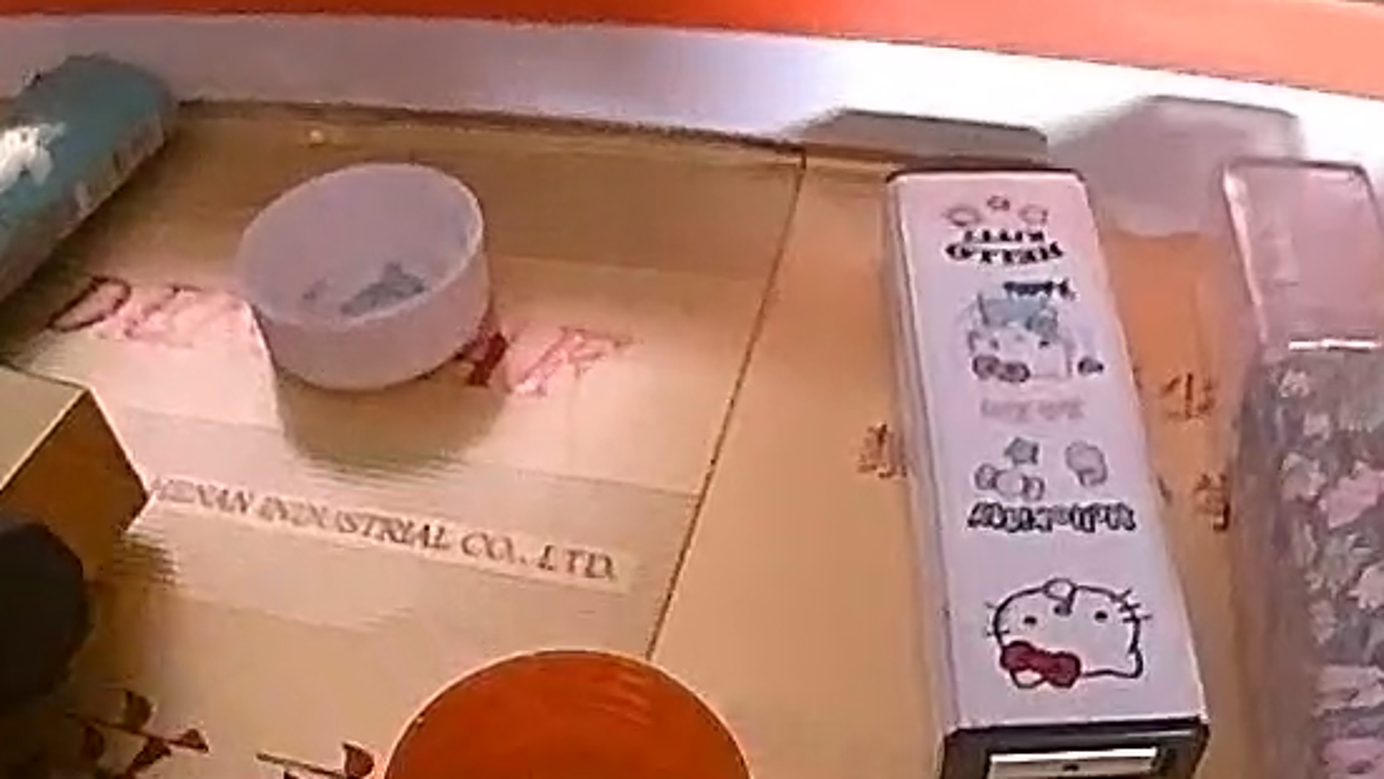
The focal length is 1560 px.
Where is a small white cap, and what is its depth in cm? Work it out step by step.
Pixel: (360, 270)
Edges: (253, 313), (482, 237)
Size in the image = √((482 - 253)² + (313 - 237)²) = 241 px
True size ≈ 2.9 cm
Distance = focal length × true size / size in the image = 1560 × 2.9 / 241 = 18.8 cm
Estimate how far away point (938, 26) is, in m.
0.18
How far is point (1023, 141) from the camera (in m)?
0.19
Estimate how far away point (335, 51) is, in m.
0.21
